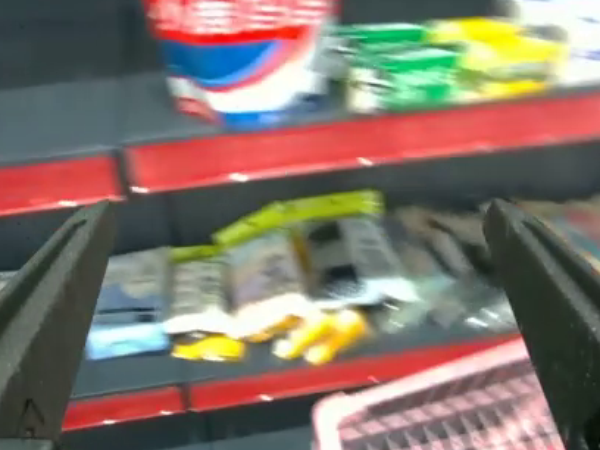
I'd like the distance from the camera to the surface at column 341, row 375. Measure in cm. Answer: 76.1 cm
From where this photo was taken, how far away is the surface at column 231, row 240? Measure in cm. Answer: 86.3 cm
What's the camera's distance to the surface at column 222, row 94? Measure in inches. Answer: 15.7 in
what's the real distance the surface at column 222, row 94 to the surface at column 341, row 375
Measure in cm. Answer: 51.4 cm
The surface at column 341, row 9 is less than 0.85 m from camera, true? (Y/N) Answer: Y
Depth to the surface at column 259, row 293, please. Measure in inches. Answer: 29.8 in
